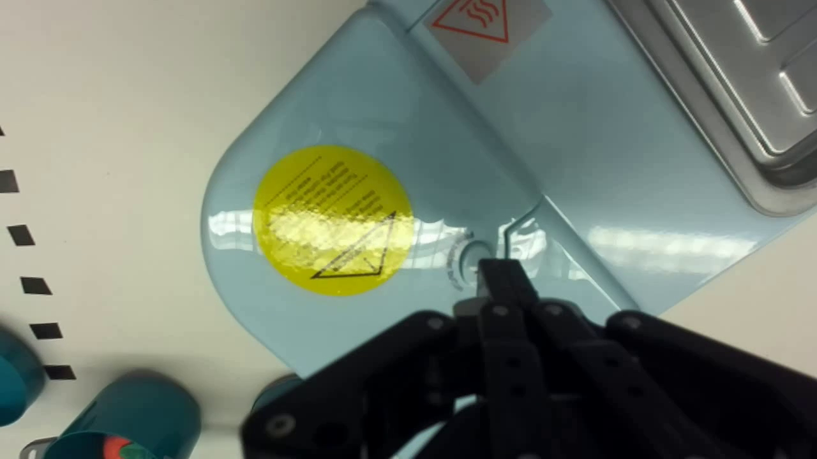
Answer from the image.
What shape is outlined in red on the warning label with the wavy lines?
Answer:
Triangle
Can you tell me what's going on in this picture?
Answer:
A black robot gripper reaches over a glossy pale blue appliance with a round yellow label and a metal tray, with teal cups standing nearby on a pale surface.
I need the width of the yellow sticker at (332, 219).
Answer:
around 2.6 inches
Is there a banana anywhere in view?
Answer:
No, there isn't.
